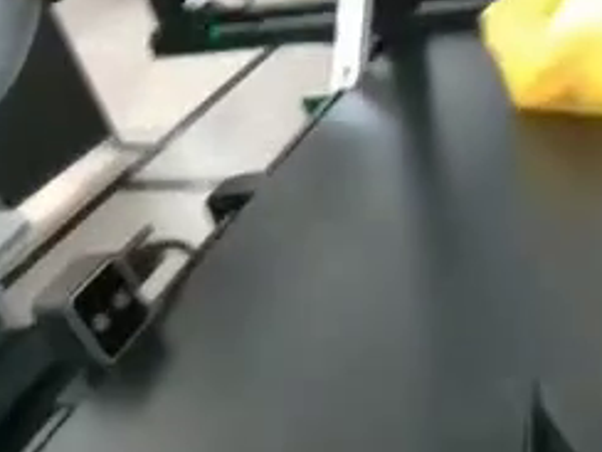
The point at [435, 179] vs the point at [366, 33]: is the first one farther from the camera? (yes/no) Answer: no
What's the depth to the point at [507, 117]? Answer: I'd say 0.533 meters.
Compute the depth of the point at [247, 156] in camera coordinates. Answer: Its depth is about 2.598 meters.
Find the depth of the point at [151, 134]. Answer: It's about 2.983 meters away.
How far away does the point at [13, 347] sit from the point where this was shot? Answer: 0.769 meters or so.
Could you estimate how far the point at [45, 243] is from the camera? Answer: I'd say 2.520 meters.
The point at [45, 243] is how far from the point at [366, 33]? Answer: About 2.011 meters, straight-line.
